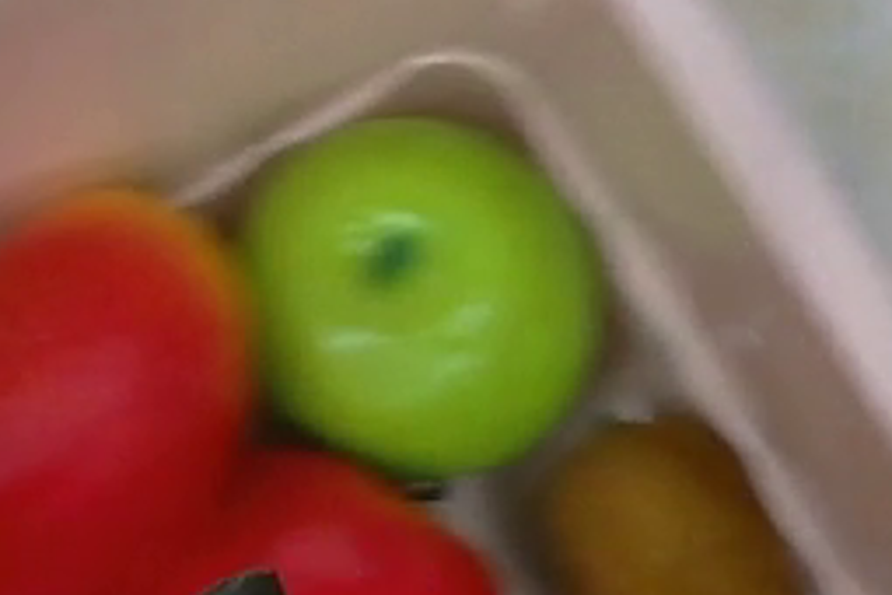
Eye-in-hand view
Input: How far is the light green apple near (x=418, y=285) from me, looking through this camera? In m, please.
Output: 0.269m.
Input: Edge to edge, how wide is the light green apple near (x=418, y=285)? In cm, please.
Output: 7.1cm.
